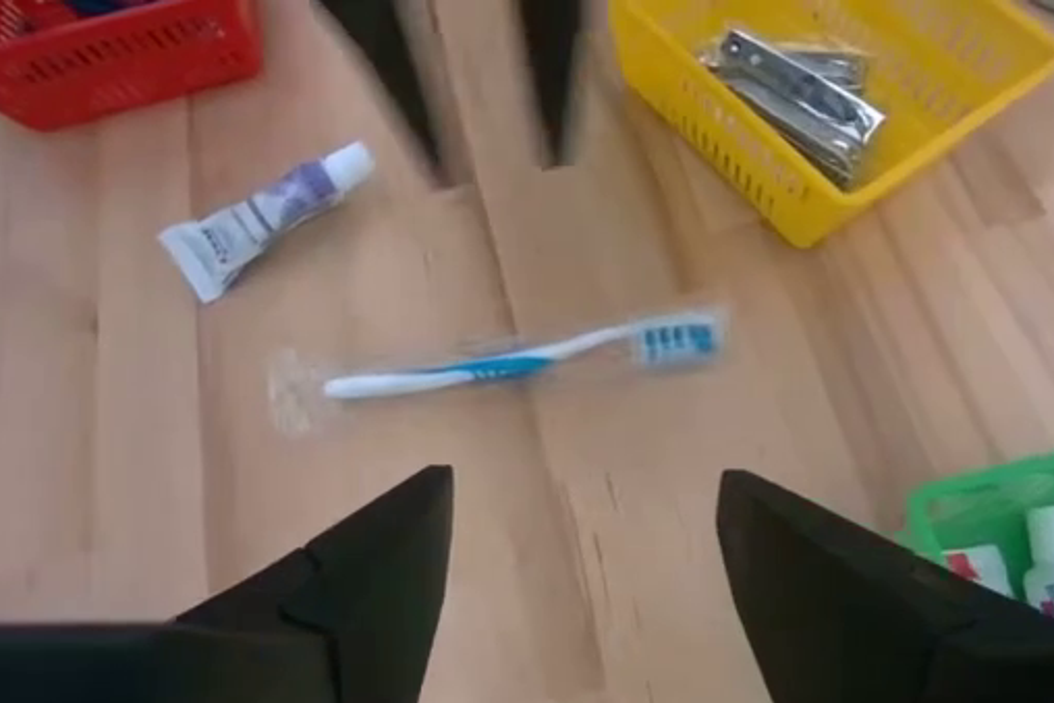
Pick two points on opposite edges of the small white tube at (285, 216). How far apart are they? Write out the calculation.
True span ≈ 9.4 cm
Edges: (178, 270), (368, 175)
Span in pixels = √((368 − 178)² + (270 − 175)²) = 212 px
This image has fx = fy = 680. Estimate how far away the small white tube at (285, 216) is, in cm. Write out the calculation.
Depth = focal length × true span / span in pixels = 680 × 9.4 / 212 = 30.2 cm
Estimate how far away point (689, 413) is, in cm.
26.4
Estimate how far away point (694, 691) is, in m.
0.229
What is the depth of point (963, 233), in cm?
28.3
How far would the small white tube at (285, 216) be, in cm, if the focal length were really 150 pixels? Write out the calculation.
Depth = focal length × true span / span in pixels = 150 × 9.4 / 212 = 6.7 cm
